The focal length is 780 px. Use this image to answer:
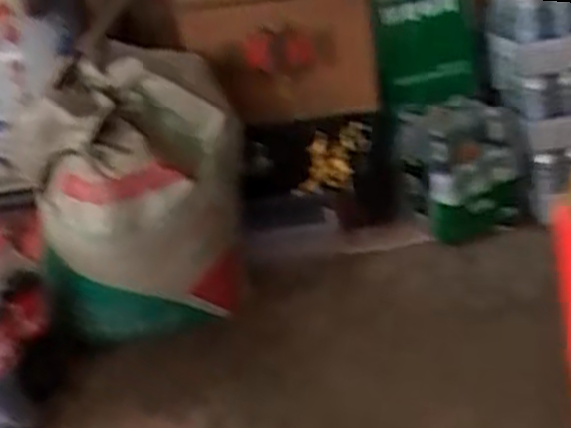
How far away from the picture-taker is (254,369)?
124.7 centimetres

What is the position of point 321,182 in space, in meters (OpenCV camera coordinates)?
(0.072, -0.063, 1.560)

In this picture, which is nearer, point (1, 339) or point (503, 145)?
point (1, 339)

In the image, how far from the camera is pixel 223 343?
1309 mm

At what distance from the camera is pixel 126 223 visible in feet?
3.864

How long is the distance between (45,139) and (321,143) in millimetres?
487

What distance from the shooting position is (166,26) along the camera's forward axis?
1429 mm

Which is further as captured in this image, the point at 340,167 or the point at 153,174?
the point at 340,167

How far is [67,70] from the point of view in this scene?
1305 mm

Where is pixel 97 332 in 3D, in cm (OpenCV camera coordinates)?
(-32.4, 20.5, 134.0)

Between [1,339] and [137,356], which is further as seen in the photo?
[137,356]

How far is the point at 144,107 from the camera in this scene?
1253 millimetres

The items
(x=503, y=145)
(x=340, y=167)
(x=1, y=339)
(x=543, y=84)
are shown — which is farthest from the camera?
(x=340, y=167)

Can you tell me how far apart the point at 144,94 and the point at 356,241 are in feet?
1.800

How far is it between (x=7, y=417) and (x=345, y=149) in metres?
0.748

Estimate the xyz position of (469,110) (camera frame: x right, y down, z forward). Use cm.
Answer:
(30.7, -17.2, 130.1)

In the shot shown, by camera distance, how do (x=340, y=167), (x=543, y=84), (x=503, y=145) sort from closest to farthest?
(x=543, y=84) → (x=503, y=145) → (x=340, y=167)

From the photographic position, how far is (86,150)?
119.0cm

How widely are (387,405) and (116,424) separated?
0.433 meters

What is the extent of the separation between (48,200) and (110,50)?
0.862ft

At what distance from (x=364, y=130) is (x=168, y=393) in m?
0.568

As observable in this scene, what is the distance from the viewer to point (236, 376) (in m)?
1.263

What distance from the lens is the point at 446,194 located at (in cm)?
152.0
